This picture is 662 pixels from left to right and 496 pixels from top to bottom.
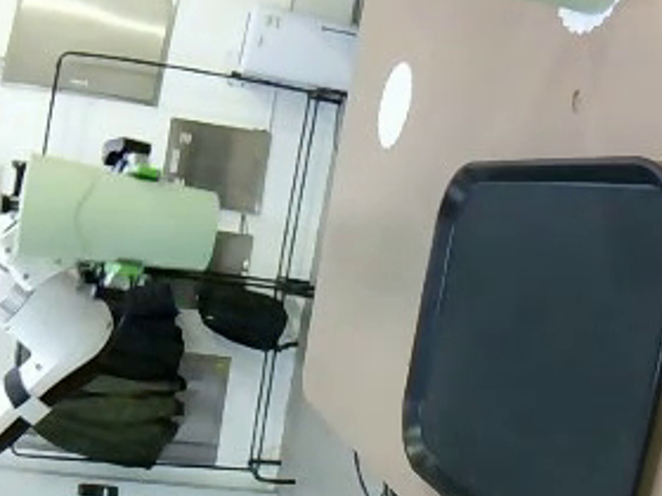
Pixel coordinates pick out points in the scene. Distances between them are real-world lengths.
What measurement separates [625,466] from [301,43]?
154.72 inches

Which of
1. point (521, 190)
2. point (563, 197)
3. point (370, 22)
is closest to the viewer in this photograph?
point (563, 197)

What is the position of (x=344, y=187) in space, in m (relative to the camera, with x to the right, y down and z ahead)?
(0.016, -0.077, 1.087)

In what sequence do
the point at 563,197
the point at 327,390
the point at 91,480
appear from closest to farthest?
1. the point at 563,197
2. the point at 327,390
3. the point at 91,480

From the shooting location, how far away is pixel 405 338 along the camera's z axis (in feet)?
2.668

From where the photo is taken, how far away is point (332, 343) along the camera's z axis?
103.8 centimetres

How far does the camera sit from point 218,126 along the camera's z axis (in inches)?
171.61

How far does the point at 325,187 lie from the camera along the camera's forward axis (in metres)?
4.466

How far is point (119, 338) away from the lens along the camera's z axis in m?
3.978

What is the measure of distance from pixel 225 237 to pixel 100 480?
4.629ft

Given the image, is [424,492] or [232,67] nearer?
[424,492]

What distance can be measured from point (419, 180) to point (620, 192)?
34.9 cm

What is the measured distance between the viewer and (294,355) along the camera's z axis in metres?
4.481

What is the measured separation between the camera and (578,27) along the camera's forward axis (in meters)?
0.589

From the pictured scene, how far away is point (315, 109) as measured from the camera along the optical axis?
14.595 feet

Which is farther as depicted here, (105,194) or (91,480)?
(91,480)

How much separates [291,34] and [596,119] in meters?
3.784

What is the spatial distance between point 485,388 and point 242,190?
3.840m

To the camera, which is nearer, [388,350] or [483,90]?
[483,90]

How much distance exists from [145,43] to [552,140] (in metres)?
3.925

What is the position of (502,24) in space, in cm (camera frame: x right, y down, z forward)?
(14.3, -19.4, 71.2)

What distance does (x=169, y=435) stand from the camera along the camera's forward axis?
4.097m

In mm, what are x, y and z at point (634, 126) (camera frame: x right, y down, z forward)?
(184, -79, 504)
